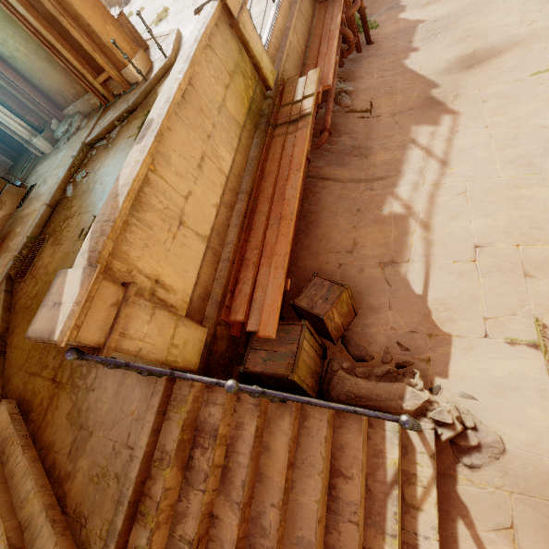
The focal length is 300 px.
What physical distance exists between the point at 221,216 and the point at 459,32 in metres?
8.63

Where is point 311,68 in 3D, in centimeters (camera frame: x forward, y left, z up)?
(616, -75, 430)

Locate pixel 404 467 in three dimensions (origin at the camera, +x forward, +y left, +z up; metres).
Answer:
(2.94, -1.26, -1.87)

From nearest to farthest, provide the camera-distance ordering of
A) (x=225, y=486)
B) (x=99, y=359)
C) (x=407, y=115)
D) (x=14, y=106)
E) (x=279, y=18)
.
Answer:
(x=99, y=359) < (x=225, y=486) < (x=279, y=18) < (x=407, y=115) < (x=14, y=106)

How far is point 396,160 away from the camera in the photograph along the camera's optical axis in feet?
19.2

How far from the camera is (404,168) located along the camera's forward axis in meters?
5.64

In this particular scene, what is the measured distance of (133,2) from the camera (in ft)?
50.5

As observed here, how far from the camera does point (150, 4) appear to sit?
12.8 m

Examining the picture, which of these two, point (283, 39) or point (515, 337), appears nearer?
point (515, 337)

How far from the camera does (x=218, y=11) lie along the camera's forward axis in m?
3.99

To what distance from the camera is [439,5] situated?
8992 millimetres

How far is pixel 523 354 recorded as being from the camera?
10.8 ft

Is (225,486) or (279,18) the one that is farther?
(279,18)

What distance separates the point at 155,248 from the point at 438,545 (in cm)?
369

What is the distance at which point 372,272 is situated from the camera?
4506 mm

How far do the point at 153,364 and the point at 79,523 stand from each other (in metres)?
1.50

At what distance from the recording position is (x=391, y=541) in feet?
8.59

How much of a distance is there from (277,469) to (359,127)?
683cm

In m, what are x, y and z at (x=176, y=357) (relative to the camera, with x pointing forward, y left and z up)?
(2.99, 1.00, -0.84)

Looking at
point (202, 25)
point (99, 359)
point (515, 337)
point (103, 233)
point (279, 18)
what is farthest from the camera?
point (279, 18)

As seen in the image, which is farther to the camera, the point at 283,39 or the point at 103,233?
the point at 283,39

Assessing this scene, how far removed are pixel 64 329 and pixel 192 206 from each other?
1.89 meters

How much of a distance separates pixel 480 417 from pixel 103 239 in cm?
399
